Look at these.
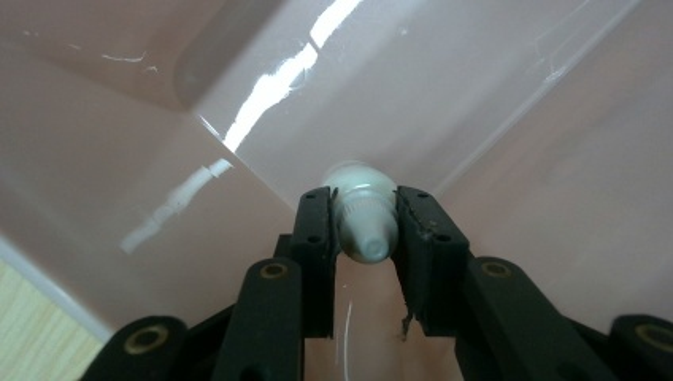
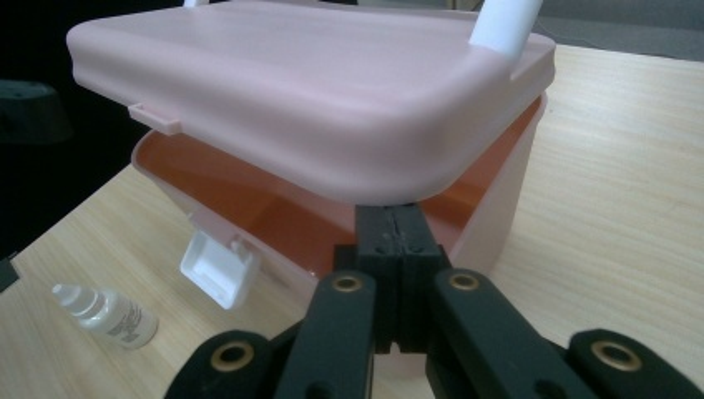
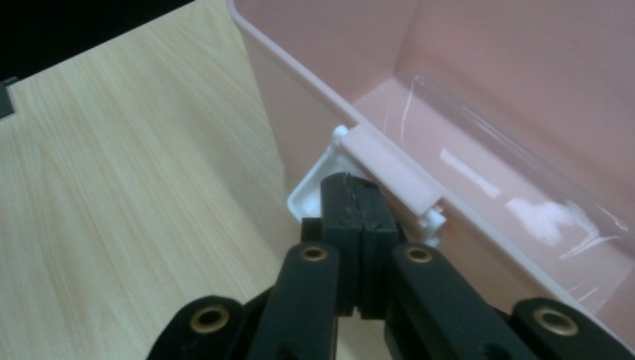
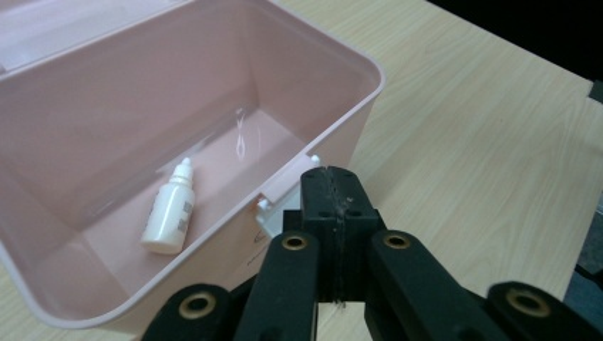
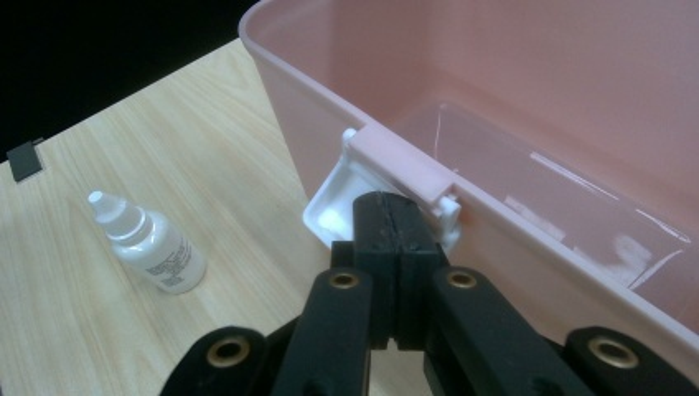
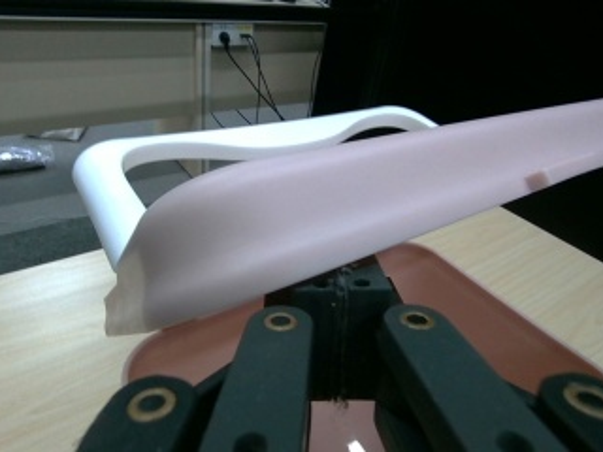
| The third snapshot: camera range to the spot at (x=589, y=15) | 6.7in |
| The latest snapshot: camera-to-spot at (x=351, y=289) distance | 3.2in |
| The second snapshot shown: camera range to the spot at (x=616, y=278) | 9.6in |
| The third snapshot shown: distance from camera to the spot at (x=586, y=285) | 7.7in |
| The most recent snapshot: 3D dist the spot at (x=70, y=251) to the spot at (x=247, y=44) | 38.4in |
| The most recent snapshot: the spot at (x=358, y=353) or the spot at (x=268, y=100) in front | The spot at (x=358, y=353) |
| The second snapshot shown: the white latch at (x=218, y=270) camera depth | 7.6in |
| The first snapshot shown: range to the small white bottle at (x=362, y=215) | 3.8in |
